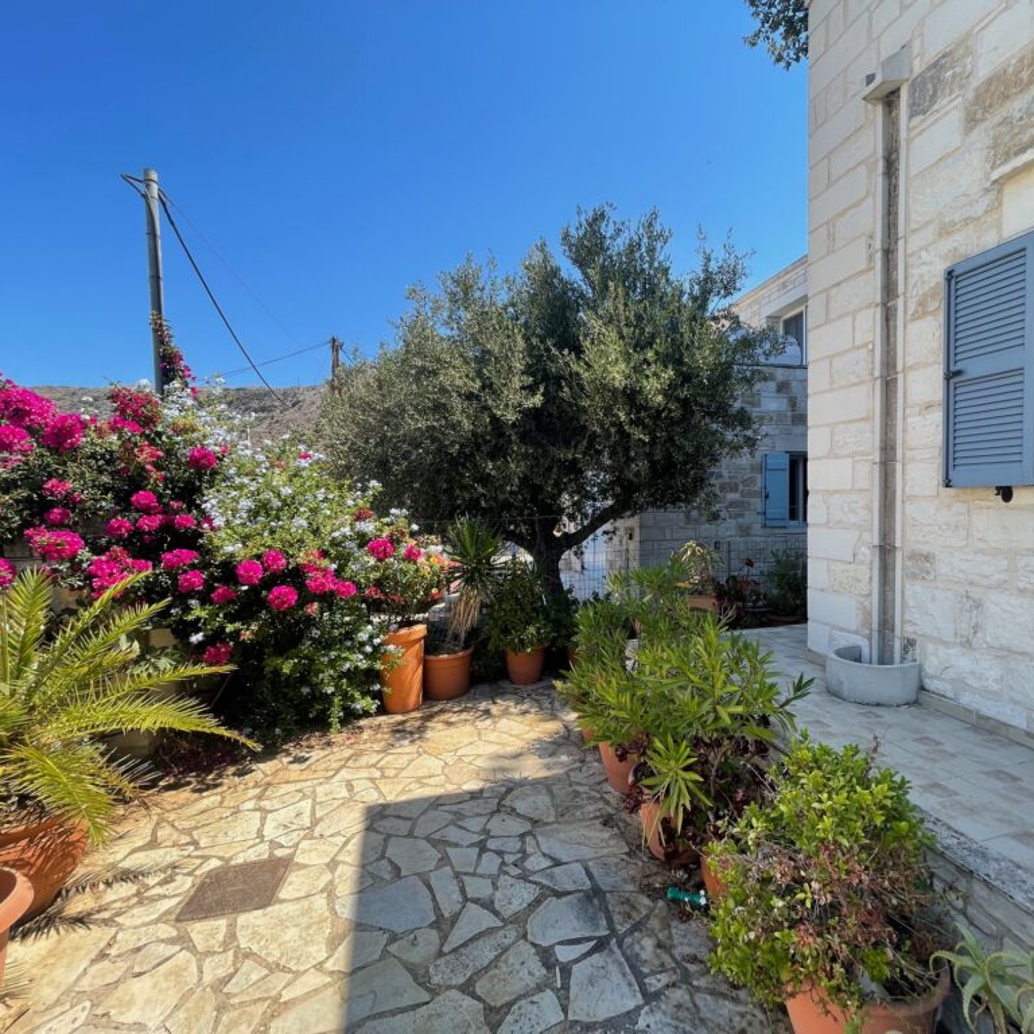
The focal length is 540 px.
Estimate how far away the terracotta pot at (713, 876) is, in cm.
227.3
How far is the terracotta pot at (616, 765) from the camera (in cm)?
333.6
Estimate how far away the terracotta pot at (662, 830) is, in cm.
259.4
